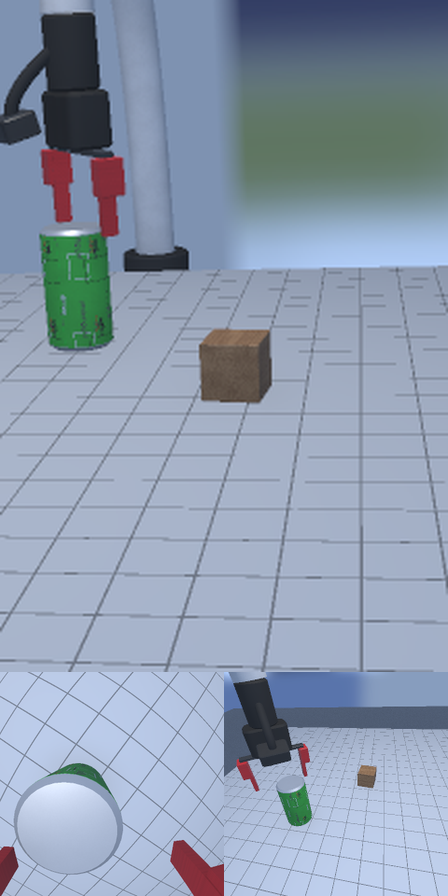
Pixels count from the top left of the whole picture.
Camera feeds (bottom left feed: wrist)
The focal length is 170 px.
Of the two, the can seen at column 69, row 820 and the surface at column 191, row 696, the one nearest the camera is the can seen at column 69, row 820.
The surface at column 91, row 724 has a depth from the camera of 7.8 inches.
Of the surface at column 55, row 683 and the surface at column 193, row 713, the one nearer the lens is the surface at column 55, row 683.
